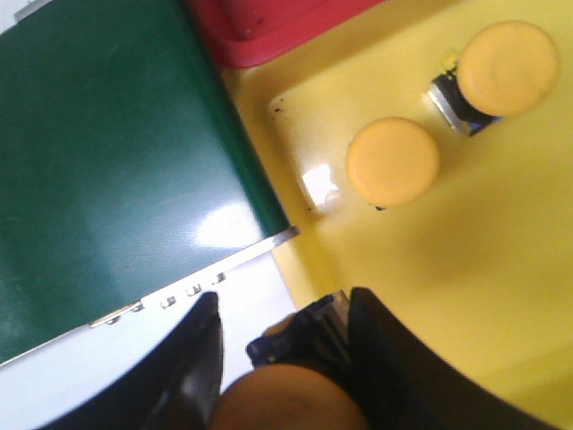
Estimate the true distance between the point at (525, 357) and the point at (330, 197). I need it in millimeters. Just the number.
141
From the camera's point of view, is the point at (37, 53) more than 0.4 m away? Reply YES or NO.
NO
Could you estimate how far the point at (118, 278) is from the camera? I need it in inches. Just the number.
8.5
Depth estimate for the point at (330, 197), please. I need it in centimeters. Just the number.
26.3
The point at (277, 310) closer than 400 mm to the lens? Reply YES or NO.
YES
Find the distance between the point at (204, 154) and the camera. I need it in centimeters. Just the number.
20.6
